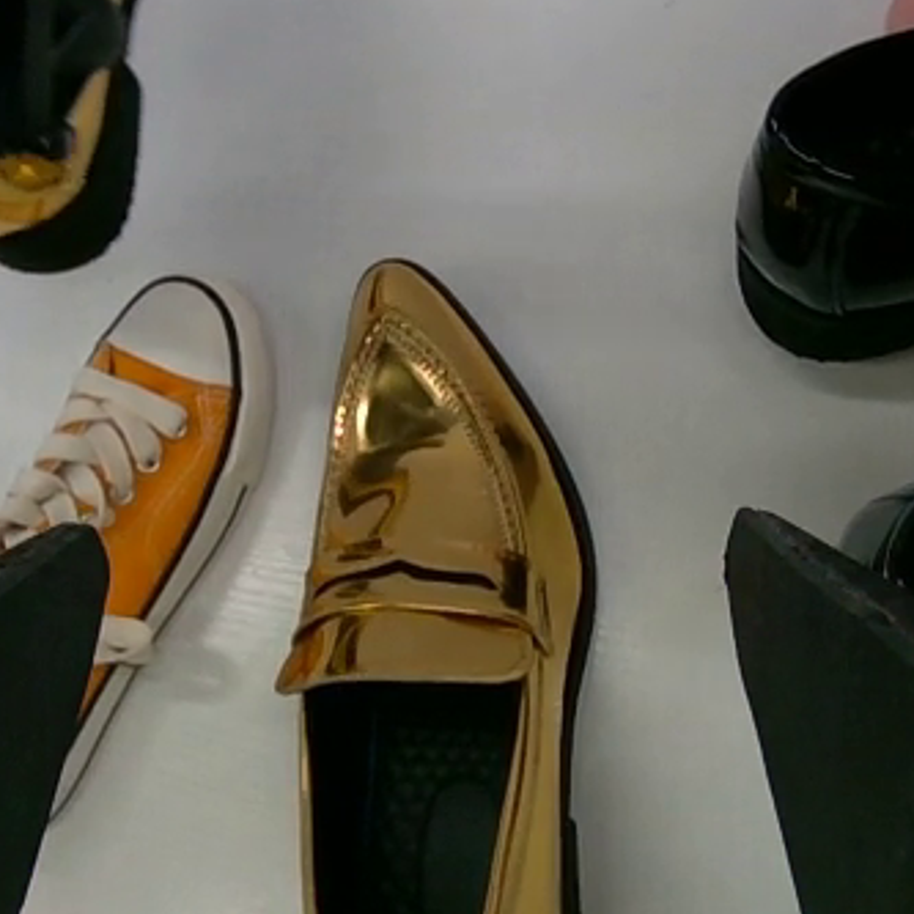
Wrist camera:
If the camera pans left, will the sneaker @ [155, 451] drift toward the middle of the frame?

yes

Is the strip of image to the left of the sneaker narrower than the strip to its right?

yes

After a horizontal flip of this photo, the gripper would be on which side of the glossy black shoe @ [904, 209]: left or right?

right

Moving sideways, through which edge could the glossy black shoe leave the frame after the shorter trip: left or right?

right

